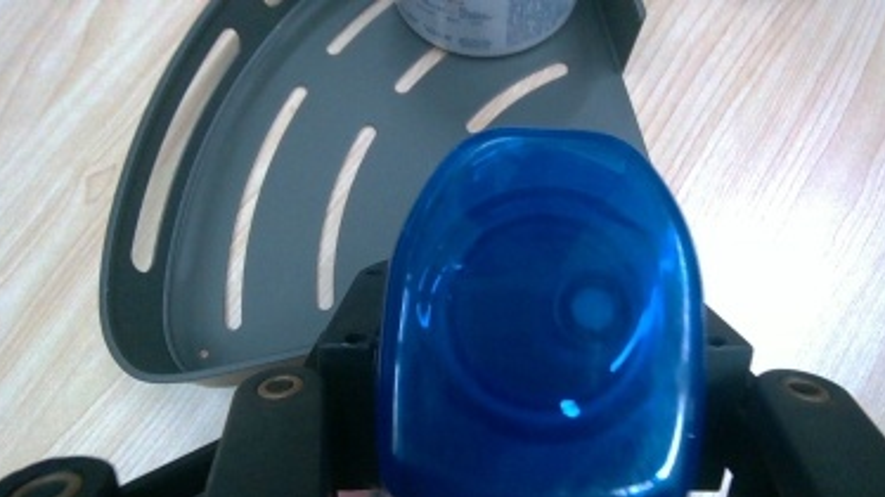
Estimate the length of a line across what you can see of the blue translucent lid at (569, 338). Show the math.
Physical size ≈ 4.7 cm
Edge pixels: (382, 338), (701, 338)
Apparent size = 701 − 382 = 319 px
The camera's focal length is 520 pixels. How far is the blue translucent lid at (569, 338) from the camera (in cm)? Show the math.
Depth = focal length × physical size ÷ apparent size = 520 × 4.7 ÷ 319 = 7.7 cm
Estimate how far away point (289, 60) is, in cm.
24.6
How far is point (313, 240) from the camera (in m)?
0.23
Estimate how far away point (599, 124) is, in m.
0.23
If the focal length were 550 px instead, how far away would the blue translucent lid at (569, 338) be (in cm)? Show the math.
Depth = focal length × physical size ÷ apparent size = 550 × 4.7 ÷ 319 = 8.1 cm
